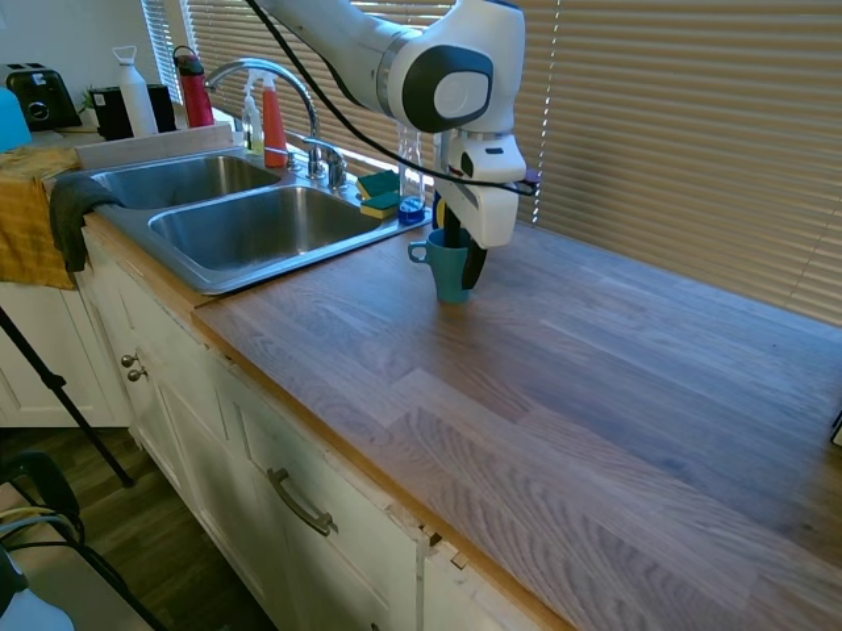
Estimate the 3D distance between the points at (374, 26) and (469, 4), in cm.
10.3
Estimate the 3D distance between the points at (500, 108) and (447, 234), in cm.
21.4
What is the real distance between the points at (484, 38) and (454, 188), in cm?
19.6
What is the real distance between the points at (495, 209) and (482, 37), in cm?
17.6
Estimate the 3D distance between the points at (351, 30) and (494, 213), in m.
0.248
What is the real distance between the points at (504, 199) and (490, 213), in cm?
2.3
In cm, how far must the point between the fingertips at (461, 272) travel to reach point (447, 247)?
4.4
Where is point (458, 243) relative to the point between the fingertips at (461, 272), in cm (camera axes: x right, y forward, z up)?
-0.3, 0.9, 4.3
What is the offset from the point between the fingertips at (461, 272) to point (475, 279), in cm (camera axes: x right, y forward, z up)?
1.7, -4.0, -1.2
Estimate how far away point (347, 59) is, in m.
0.558
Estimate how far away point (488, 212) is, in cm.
58.8
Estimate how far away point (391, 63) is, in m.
0.511
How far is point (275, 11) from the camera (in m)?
0.481
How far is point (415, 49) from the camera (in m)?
0.496
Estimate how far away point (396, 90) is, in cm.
51.0
